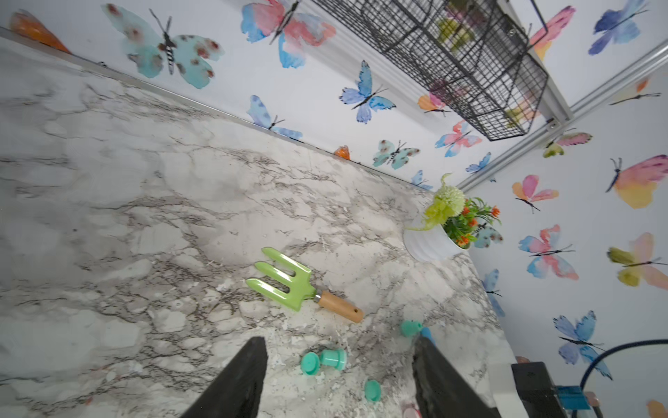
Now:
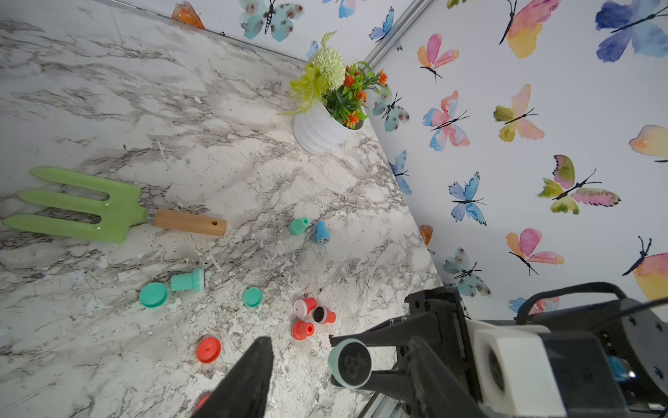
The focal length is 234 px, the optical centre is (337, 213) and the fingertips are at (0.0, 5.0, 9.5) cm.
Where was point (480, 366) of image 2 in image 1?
out of view
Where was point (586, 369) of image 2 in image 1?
out of view
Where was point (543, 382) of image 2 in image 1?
out of view
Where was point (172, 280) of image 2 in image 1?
[323, 353]
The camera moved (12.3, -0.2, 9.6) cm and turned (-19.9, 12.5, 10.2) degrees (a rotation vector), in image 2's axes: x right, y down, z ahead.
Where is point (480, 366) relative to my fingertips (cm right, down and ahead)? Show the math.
In image 1: out of view, so can't triangulate
Depth by eye: about 13.2 cm
Right of the camera: about 8.1 cm
Down from the camera: about 8.1 cm
Offset = (right, down, depth) - fingertips = (8.1, 8.1, 13.2) - (0.0, 5.0, 9.5) = (8.1, 3.1, 3.7) cm
Would closing now pinch that exact spot? no
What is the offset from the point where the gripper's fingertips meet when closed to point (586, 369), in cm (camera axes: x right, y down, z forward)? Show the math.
In image 1: out of view, so can't triangulate
Depth by eye: about 9.7 cm
Right of the camera: about 10.4 cm
Down from the camera: about 6.1 cm
Offset = (right, down, depth) - fingertips = (10.4, 6.1, 9.7) - (0.0, 5.0, 9.5) = (10.4, 1.1, 0.2) cm
Would closing now pinch that exact spot? no
